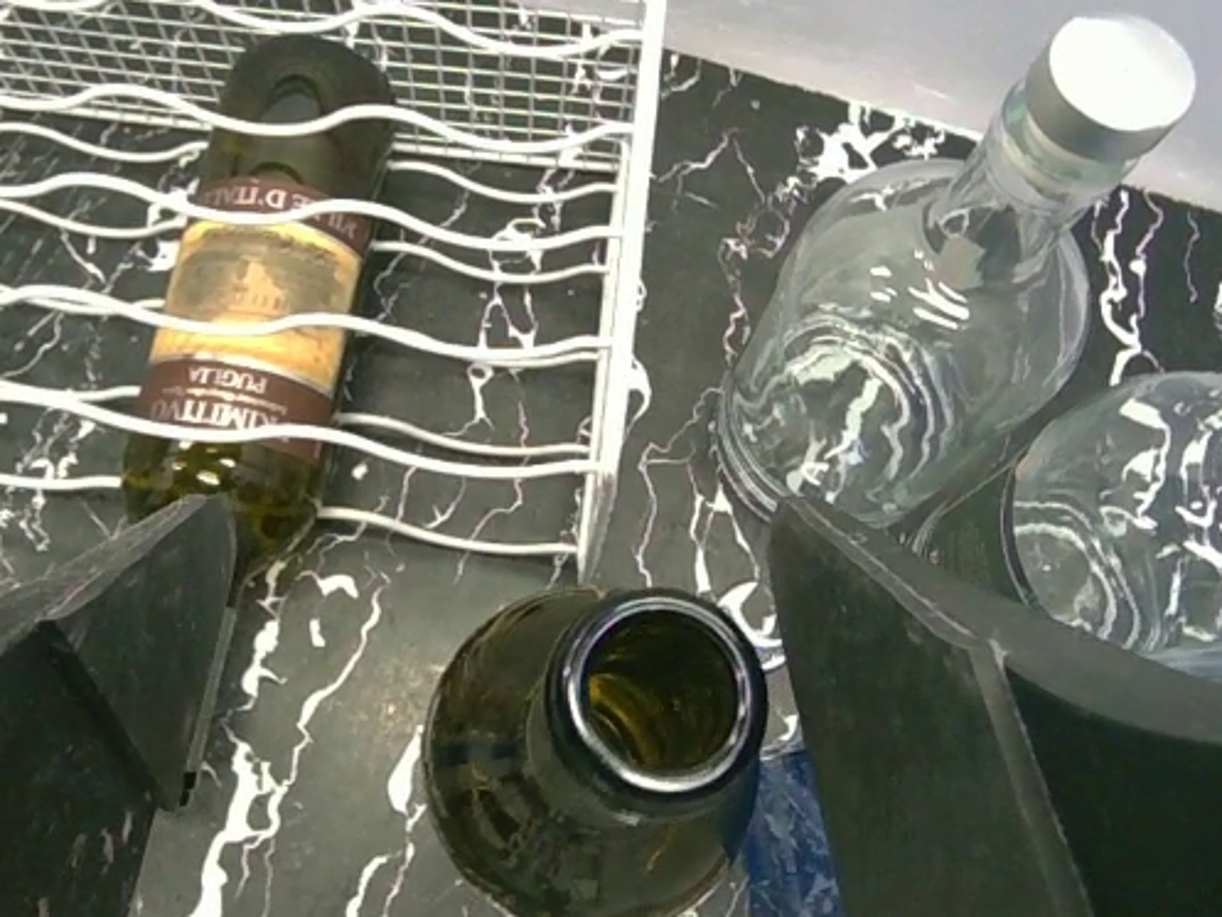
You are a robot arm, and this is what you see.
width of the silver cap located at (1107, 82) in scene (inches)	1.3
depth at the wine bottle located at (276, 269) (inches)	15.3
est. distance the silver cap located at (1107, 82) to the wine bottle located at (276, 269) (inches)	10.6
